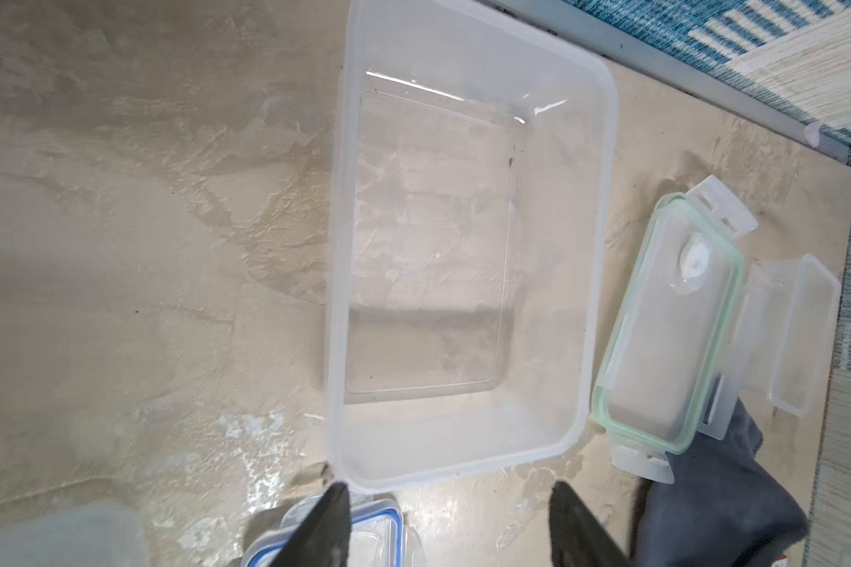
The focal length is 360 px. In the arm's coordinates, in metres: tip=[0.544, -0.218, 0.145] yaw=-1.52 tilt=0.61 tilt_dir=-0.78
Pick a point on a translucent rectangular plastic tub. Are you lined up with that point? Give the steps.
Translucent rectangular plastic tub: at (477, 135)
Spot straight below the gripper: (352, 374)
Error right in the picture ≈ 0.079 m
Error up in the picture ≈ 0.132 m
Picture right, in the arm's axes = (cos(yaw), sin(yaw)) = (cos(-1.52), sin(-1.52)) = (0.051, -0.999)
Picture up, in the arm's axes = (-sin(yaw), cos(yaw)) = (0.999, 0.051)
Move = error right × picture right + error up × picture up = 0.079 × (0.051, -0.999) + 0.132 × (0.999, 0.051) = (0.136, -0.072) m
Goal = tip + move = (0.544, -0.218) + (0.136, -0.072) = (0.680, -0.290) m
Distance to move = √(0.136² + (-0.072)²) = 0.154 m
Lined up (within 0.02 m)? 0.154 ≥ 0.02, so no
